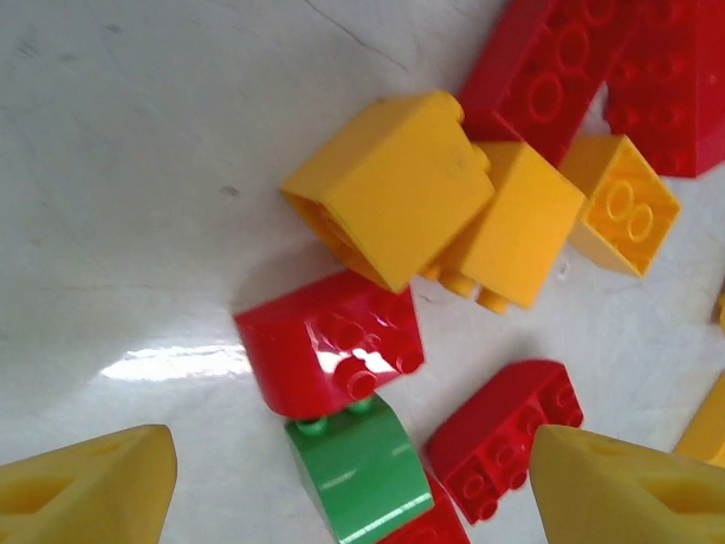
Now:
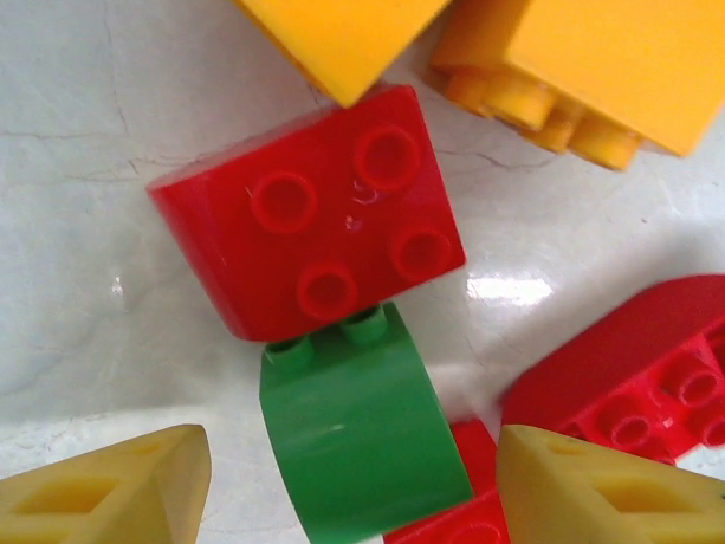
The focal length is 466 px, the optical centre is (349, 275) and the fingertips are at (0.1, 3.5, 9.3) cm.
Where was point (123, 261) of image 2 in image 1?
[206, 366]
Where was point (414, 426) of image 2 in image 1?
[398, 465]
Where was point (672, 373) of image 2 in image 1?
[522, 417]
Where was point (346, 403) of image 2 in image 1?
[356, 455]
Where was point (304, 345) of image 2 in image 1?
[323, 418]
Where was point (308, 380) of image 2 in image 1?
[330, 441]
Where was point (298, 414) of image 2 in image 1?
[328, 465]
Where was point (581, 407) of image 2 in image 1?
[477, 444]
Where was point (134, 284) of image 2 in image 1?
[210, 381]
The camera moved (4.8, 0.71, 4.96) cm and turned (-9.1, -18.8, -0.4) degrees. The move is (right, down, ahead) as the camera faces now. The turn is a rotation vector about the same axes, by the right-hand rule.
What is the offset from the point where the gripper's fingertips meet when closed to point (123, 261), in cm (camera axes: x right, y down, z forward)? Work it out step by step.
In image 1: (206, 366)
Lens distortion: small
Corrected for the turn = (206, 366) rotated by (9.1, 18.8, 0.4) degrees = (364, 288)
Disparity in x = 364 - 123 = 241 px
Pixels from centre = 364 - 349 = 15 px
Depth = (focal length × move right - pixels from centre × move ahead) / disparity = (466 × 4.8 - 15 × 4.96) / 241 = (2236.8 - 74.4) / 241 = 2162.4 / 241 = 9.0 cm
Right of the camera = (x - centre x) × depth / focal length = (123 - 349) × 9.0 / 466 = -4.4 cm
Down from the camera = (y - centre y) × depth / focal length = (261 - 275) × 9.0 / 466 = -0.3 cm
From the fingertips = (right, down, depth) - fingertips = (-4.4, -0.3, 9.0) - (0.1, 3.5, 9.3) = (-4.5, -3.8, -0.3) cm
If I closed now, would that point be between the fingertips? no
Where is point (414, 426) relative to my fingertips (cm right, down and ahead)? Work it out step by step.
In image 1: (398, 465)
Lens distortion: small
Corrected for the turn = (398, 465) rotated by (9.1, 18.8, 0.4) degrees = (556, 397)
Disparity in x = 556 - 414 = 142 px
Pixels from centre = 556 - 349 = 207 px
Depth = (focal length × move right - pixels from centre × move ahead) / disparity = (466 × 4.8 - 207 × 4.96) / 142 = (2236.8 - 1026.72) / 142 = 1210.08 / 142 = 8.5 cm
Right of the camera = (x - centre x) × depth / focal length = (414 - 349) × 8.5 / 466 = 1.2 cm
Down from the camera = (y - centre y) × depth / focal length = (426 - 275) × 8.5 / 466 = 2.8 cm
From the fingertips = (right, down, depth) - fingertips = (1.2, 2.8, 8.5) - (0.1, 3.5, 9.3) = (1.1, -0.7, -0.8) cm
If I closed now, would that point be between the fingertips? maybe
